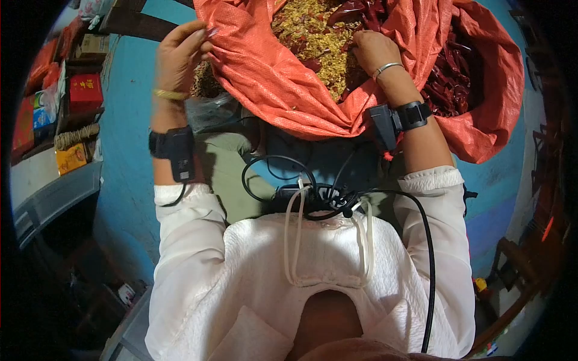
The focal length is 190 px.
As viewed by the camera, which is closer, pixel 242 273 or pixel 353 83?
pixel 242 273

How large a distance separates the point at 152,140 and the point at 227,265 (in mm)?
193

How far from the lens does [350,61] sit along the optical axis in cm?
28.6

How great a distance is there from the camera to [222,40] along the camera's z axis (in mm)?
204

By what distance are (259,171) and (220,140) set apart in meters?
0.340

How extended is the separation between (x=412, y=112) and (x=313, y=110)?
151mm

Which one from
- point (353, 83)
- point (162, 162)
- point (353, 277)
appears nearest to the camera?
point (353, 277)

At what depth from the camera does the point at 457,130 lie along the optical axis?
24.3 cm

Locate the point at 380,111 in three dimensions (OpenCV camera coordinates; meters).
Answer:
(0.125, -0.092, 0.233)

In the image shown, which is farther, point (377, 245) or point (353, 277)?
point (377, 245)

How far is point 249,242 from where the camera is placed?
0.223 meters

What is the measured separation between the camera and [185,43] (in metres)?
0.150

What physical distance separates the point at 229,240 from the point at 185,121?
0.178 metres

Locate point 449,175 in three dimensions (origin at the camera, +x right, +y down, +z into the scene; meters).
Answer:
(0.219, 0.000, 0.191)

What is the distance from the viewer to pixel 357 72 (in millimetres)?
296

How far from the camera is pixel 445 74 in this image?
0.851 feet

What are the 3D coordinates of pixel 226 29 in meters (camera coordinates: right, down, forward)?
(-0.097, -0.214, 0.196)

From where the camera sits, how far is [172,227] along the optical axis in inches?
8.59

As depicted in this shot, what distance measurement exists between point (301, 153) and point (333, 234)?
0.498 meters

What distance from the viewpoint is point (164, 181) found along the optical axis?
0.216 m

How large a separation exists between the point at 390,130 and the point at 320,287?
0.225m

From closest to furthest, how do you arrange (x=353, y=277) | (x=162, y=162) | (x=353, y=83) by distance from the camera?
(x=353, y=277) < (x=162, y=162) < (x=353, y=83)
